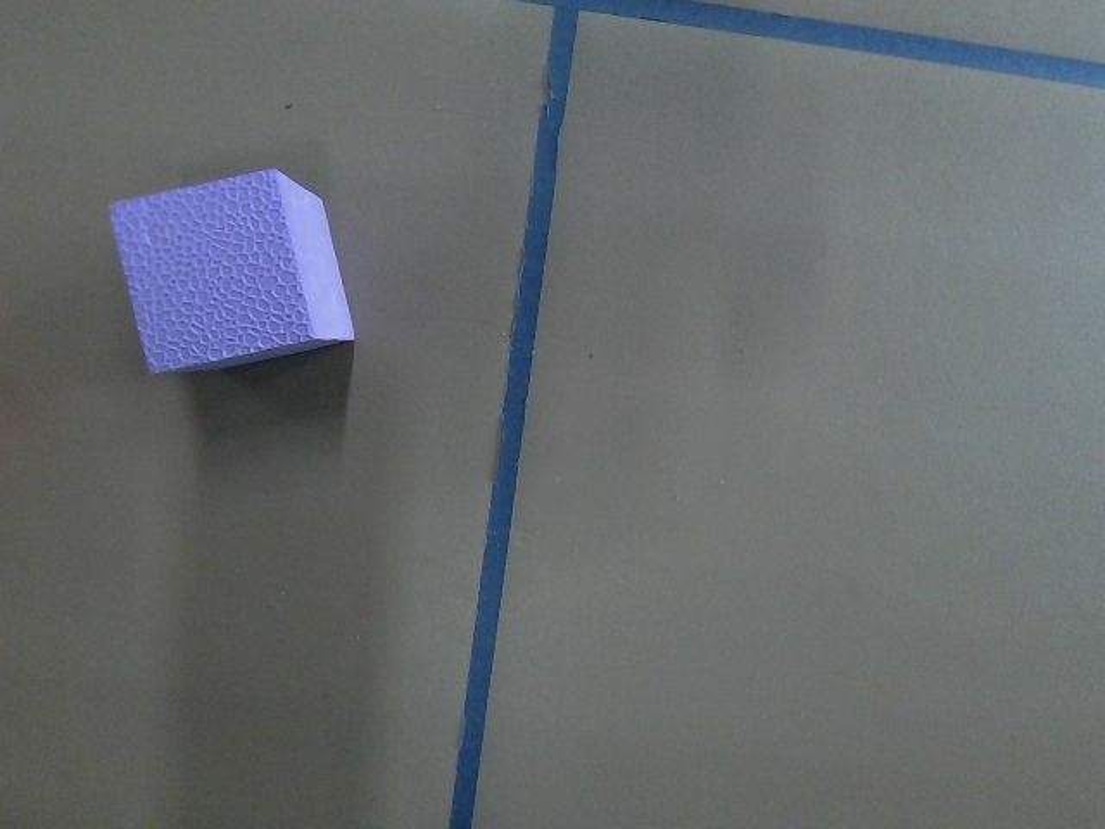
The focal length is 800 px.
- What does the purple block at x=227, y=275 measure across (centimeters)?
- 7.8 cm
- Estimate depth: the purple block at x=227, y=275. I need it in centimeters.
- 27.8 cm
